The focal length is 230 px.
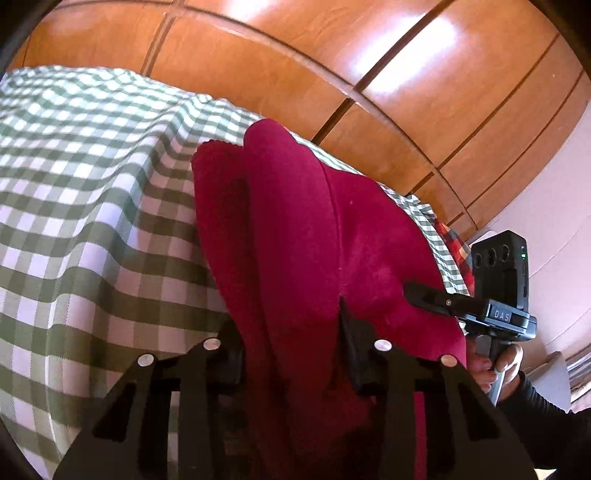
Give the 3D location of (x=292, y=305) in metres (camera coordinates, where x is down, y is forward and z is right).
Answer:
(0.023, 0.098, 0.000)

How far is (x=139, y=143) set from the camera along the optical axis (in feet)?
0.467

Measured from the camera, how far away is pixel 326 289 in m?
0.104

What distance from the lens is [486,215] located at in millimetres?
889

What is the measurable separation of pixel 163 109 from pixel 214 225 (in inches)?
8.23

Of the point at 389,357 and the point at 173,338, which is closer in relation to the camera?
the point at 389,357

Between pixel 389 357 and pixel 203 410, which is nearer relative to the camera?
pixel 203 410

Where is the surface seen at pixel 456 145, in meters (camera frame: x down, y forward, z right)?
(-0.320, 0.509, 0.492)

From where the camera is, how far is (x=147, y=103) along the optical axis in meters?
0.193

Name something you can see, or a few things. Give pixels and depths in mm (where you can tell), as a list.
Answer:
- dark red folded garment [296, 222]
- glossy wooden wardrobe [296, 55]: 296 mm
- red plaid cloth [458, 244]: 586 mm
- green-and-white checked cover [92, 185]

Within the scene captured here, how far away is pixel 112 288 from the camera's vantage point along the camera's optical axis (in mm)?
91

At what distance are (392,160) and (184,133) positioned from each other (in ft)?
1.707

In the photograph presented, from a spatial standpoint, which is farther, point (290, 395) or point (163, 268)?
point (163, 268)

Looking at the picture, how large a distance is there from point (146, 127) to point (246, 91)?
0.793ft

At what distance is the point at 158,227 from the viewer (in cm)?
13.1

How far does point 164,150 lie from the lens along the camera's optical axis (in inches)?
6.39

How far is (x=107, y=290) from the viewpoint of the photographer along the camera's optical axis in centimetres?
8.7

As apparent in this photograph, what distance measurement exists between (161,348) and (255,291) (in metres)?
0.060
